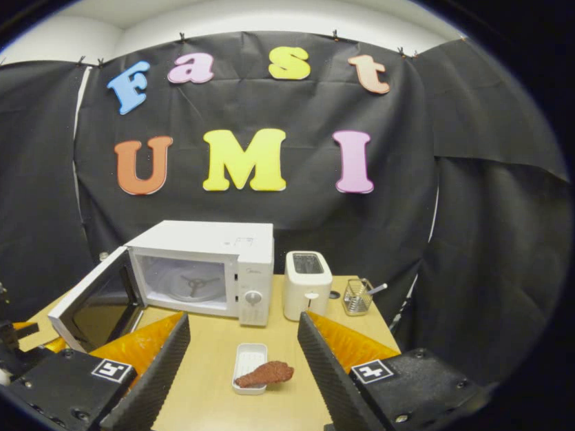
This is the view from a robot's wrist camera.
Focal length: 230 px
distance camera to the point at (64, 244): 56.2 cm
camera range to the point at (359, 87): 84.0 cm
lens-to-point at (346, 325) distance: 55.5 cm
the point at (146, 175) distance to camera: 85.6 cm
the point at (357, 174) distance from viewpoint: 89.7 cm
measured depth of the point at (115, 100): 74.7 cm
